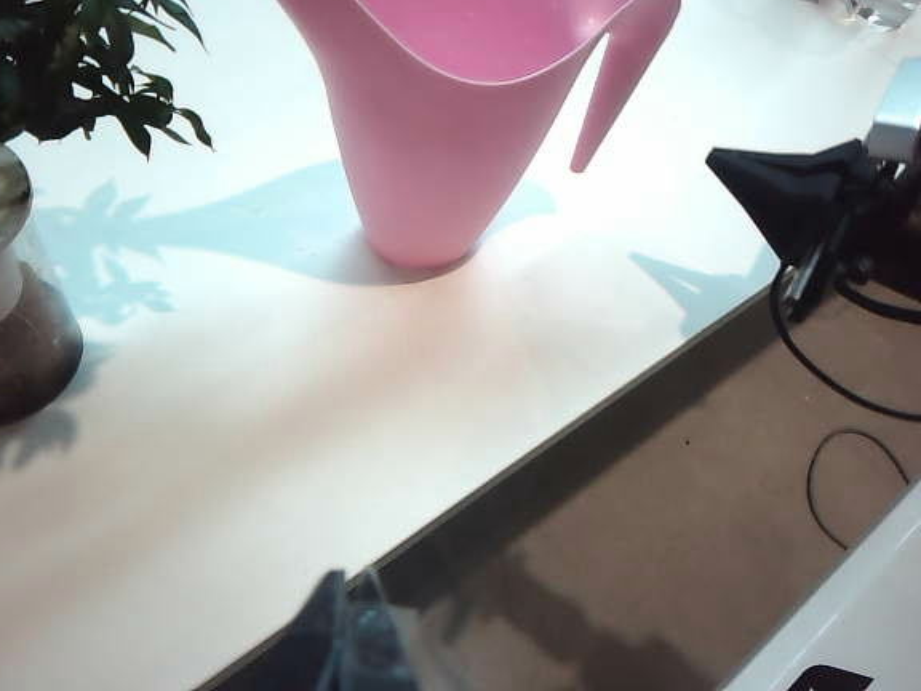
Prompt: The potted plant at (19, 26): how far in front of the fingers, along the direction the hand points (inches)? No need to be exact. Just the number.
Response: 7

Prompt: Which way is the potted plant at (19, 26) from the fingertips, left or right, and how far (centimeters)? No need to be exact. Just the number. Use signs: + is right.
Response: -12

